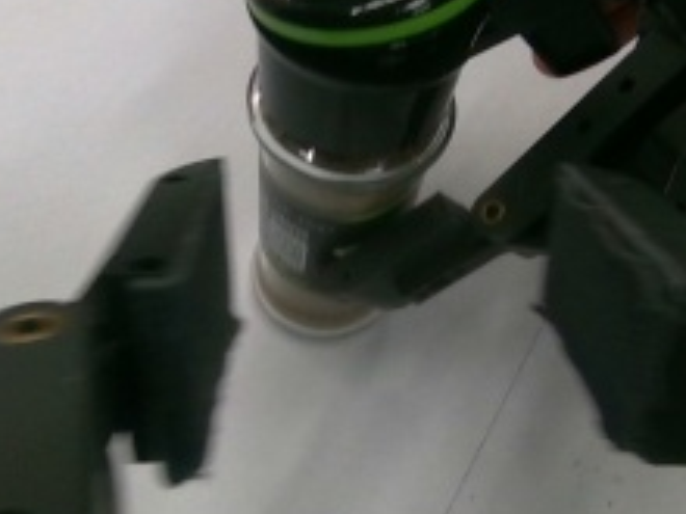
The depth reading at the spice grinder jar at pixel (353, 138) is 120 millimetres.
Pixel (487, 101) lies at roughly 246 millimetres from the camera.
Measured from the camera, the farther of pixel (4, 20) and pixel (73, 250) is pixel (4, 20).
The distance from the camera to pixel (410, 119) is 119 millimetres.
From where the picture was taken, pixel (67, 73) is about 236 millimetres away.
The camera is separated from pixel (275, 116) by 123 millimetres.
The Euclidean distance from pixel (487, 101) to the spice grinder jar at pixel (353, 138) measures 140 millimetres.
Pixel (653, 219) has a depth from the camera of 89 millimetres.
